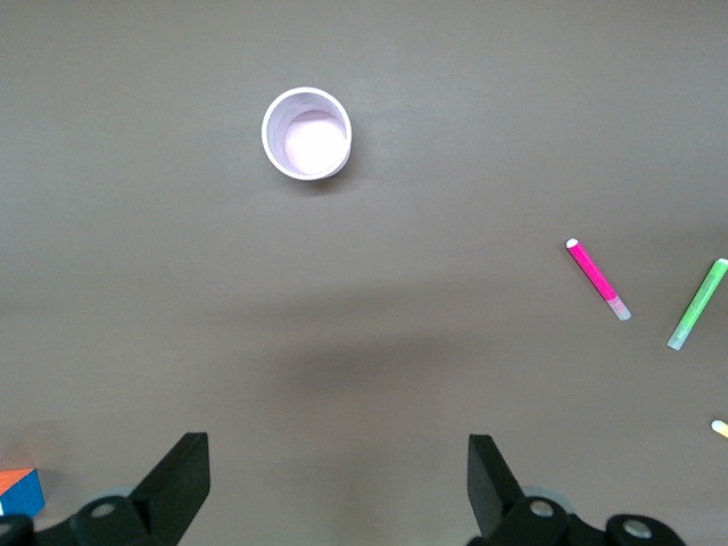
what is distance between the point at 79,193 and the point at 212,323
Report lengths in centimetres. approx. 22.5 centimeters
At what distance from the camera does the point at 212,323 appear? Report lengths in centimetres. approx. 56.9 centimeters
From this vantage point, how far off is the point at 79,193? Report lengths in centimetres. approx. 53.5 centimeters
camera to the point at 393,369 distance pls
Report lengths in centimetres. approx. 58.5 centimeters
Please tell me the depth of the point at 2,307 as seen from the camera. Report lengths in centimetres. approx. 55.9 centimeters
